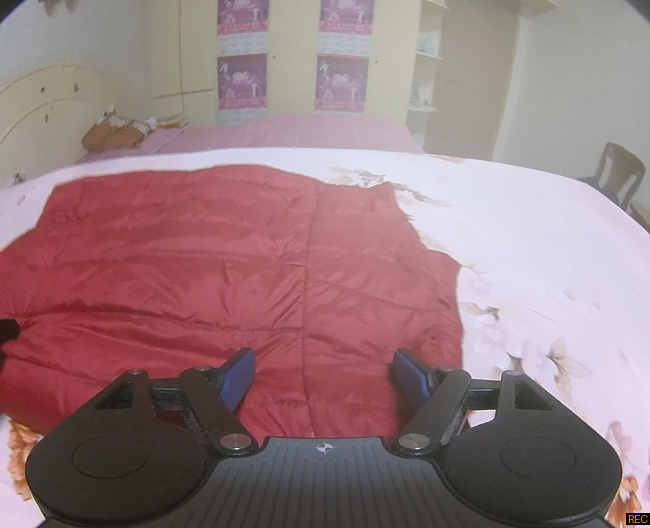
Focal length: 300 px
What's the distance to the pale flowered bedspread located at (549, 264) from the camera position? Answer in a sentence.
The pale flowered bedspread located at (549, 264) sits about 275 mm away.
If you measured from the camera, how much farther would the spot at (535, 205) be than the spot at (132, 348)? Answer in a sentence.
That's about 249 mm.
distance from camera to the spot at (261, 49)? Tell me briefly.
About 1673 mm.
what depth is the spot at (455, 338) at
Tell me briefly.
Approximately 177 mm.
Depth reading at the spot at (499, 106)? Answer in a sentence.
It's 2310 mm away.
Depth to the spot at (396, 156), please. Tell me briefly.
About 473 mm.
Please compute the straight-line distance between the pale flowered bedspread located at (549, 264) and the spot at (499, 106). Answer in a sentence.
It comes to 3045 mm.
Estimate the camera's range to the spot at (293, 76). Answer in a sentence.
It's 1840 mm away.
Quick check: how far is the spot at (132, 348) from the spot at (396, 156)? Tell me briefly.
Around 470 mm, point to point.
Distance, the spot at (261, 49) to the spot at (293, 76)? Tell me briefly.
Roughly 327 mm in a straight line.
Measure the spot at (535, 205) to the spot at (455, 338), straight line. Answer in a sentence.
It's about 364 mm.
